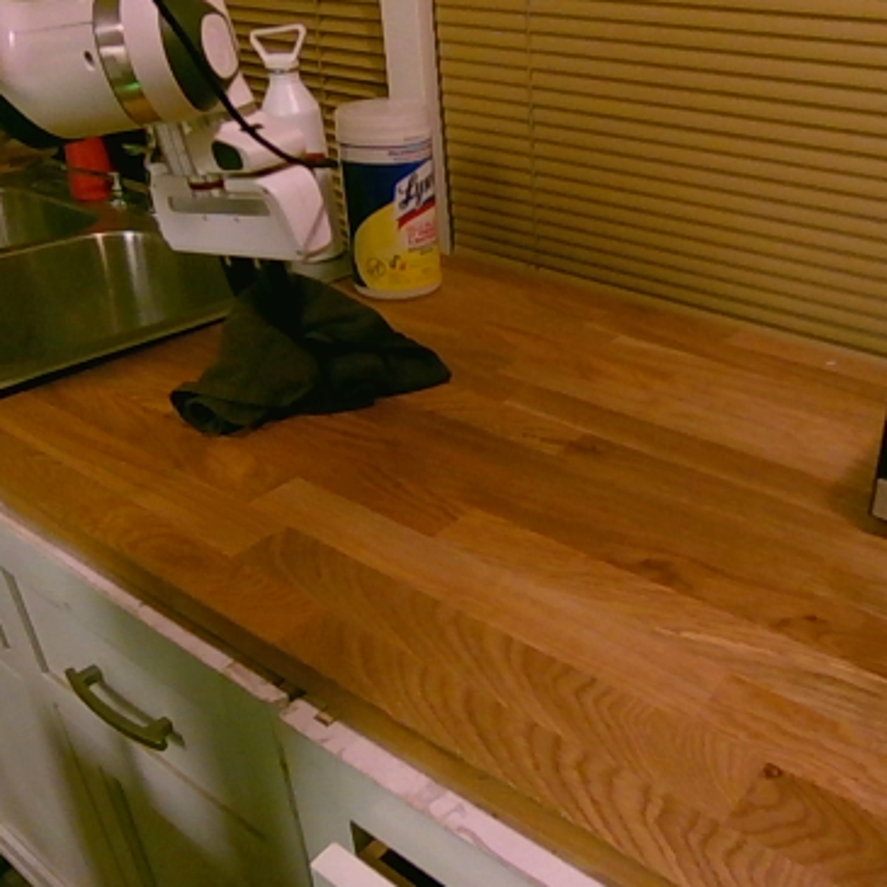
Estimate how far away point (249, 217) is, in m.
0.826
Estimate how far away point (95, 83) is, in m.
0.679
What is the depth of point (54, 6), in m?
0.680
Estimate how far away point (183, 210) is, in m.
0.879
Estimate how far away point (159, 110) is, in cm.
70.1
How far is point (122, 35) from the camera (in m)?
0.668
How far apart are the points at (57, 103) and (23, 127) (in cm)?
3.5
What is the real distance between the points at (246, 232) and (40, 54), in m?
0.205
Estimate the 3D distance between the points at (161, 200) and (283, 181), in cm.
17.1
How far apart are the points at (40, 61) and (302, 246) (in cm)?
22.0
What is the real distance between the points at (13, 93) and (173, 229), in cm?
22.7
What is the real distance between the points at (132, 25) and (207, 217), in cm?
20.9
